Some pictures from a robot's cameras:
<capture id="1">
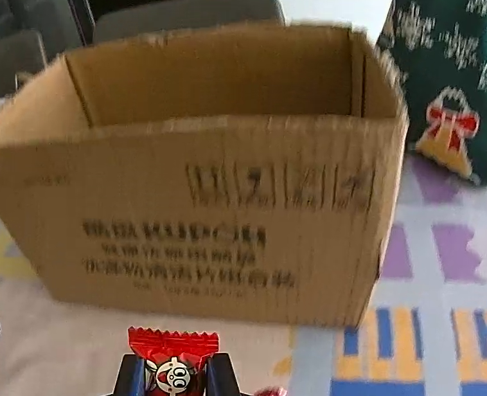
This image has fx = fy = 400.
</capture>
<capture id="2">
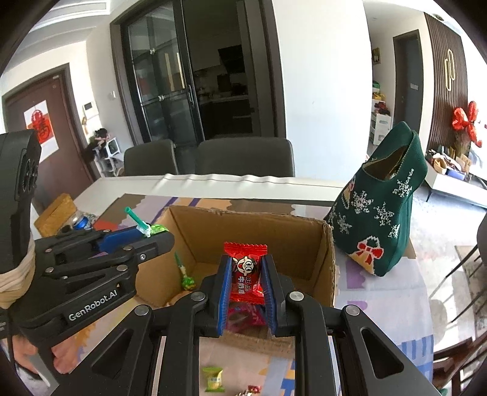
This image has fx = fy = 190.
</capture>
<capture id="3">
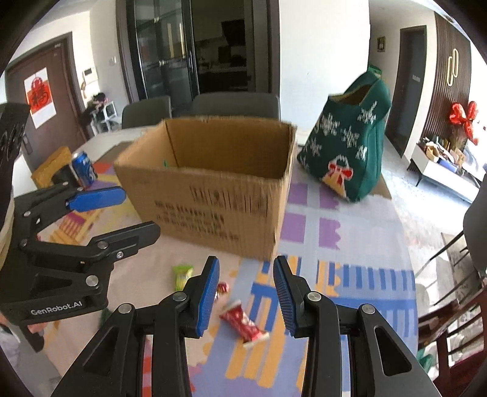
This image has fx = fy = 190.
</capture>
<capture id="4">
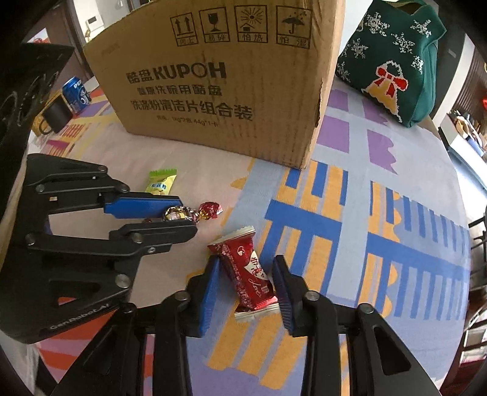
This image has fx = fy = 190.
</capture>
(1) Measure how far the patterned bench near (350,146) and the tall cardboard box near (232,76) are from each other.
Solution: 13.9 centimeters
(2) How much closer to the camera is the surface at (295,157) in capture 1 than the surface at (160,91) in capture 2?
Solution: 114.1 centimeters
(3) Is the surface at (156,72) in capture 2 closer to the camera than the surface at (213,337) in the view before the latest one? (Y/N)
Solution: N
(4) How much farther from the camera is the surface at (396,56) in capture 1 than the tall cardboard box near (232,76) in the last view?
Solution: 22.2 centimeters
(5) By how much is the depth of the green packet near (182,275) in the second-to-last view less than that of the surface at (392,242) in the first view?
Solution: 5.6 centimeters
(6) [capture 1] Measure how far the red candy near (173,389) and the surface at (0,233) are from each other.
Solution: 33.1 centimeters
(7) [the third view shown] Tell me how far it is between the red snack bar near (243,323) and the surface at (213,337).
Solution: 4.5 centimeters
